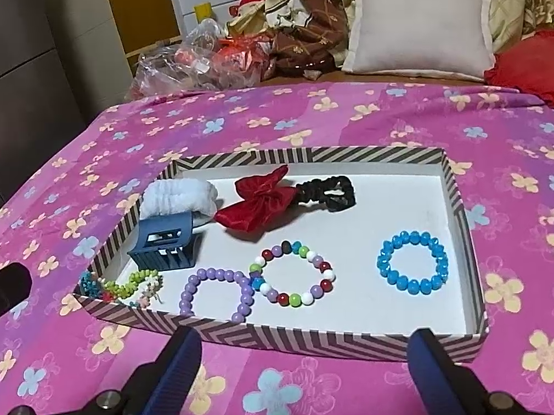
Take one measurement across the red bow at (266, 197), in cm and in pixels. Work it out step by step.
Physical size: about 8.3 cm
Endpoints: (215, 216), (295, 187)
Size in pixels = sqrt((295 - 215)^2 + (216 - 187)^2) = 85 px
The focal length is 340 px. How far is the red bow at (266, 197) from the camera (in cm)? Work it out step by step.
Distance = focal length * physical size / size in pixels = 340 * 8.3 / 85 = 33.2 cm
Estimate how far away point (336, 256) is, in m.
0.288
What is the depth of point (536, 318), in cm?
20.6
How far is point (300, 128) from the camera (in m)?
0.499
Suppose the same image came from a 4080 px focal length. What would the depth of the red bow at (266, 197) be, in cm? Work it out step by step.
Distance = focal length * physical size / size in pixels = 4080 * 8.3 / 85 = 398.4 cm
